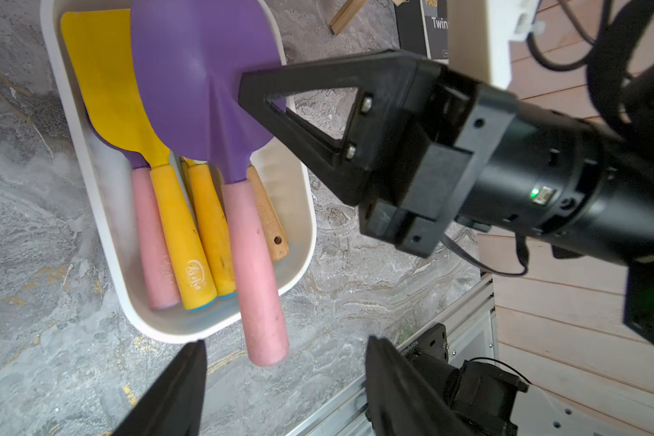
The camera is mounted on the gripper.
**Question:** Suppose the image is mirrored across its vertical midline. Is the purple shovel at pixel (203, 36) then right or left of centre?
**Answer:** right

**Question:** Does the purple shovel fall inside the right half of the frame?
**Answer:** no

